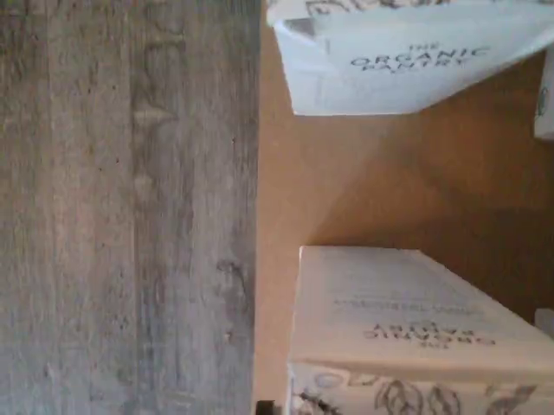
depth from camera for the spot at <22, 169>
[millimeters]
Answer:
360 millimeters from the camera.
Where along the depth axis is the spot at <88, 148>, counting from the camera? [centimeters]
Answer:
Roughly 35.7 centimeters.
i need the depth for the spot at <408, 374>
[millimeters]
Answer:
105 millimeters, roughly.
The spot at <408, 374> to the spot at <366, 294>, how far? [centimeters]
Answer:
~6.5 centimeters
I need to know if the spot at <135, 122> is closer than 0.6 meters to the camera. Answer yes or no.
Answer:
Yes.
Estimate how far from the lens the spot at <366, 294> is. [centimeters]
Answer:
Around 16.9 centimeters.
